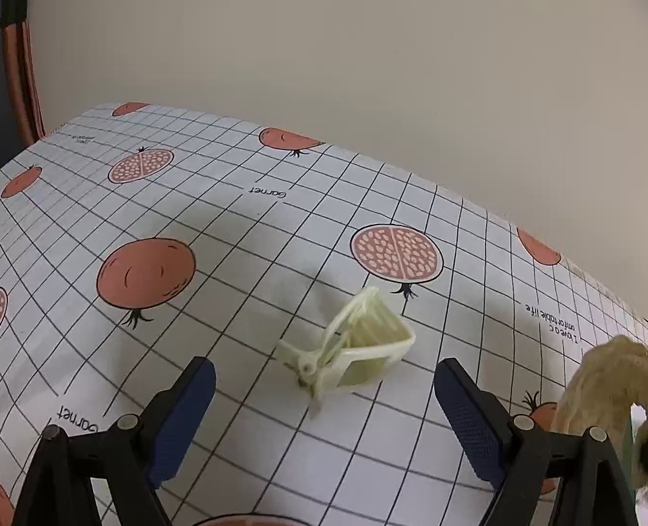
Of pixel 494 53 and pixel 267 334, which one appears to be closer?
pixel 267 334

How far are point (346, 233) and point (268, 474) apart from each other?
0.162 metres

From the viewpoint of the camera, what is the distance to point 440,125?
26.7cm

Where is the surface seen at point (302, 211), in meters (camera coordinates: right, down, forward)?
(-0.016, -0.039, 0.223)

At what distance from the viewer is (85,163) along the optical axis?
24.1 cm

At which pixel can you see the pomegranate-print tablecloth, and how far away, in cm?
(227, 218), 20.7 cm

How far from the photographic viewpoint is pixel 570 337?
7.20 inches

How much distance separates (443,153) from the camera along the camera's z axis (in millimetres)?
278

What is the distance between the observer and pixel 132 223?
7.53 inches

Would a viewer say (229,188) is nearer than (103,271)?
No

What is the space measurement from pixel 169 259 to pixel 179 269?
0.041 ft

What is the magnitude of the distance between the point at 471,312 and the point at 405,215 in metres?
0.098

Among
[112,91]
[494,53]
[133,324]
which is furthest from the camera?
[112,91]

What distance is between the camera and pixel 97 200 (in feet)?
0.670

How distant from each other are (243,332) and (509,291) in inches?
7.75

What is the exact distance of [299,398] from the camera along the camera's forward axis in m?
0.133

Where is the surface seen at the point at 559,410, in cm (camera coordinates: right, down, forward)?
(16.3, 9.8, 13.9)

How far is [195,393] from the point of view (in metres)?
0.088
